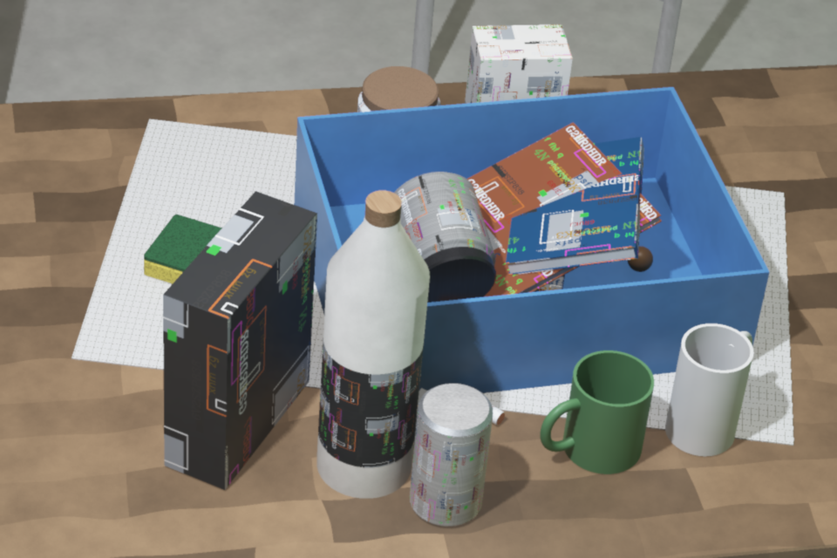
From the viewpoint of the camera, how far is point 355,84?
3610mm

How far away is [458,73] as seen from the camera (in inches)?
143.76

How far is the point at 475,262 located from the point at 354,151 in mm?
254

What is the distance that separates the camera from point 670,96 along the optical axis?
91.74 inches

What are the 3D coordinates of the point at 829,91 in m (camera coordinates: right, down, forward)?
(0.472, -0.215, 2.557)

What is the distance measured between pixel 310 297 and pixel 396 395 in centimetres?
15.9

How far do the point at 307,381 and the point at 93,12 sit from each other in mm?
1732

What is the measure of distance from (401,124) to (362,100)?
69mm

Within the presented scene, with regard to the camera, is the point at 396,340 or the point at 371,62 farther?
the point at 371,62

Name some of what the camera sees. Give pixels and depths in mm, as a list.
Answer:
- box (238, 338): 1919 mm
- ball (643, 260): 2267 mm

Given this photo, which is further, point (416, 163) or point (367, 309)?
point (416, 163)

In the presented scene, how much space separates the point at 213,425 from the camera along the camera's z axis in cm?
197.0

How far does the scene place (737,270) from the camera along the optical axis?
7.175ft

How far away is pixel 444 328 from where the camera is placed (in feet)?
6.786

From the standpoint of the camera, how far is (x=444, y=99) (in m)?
2.495

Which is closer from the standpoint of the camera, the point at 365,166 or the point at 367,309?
the point at 367,309

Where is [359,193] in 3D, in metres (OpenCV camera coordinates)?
(-0.061, -0.090, 2.327)

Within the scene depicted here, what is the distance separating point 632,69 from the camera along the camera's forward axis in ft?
12.122
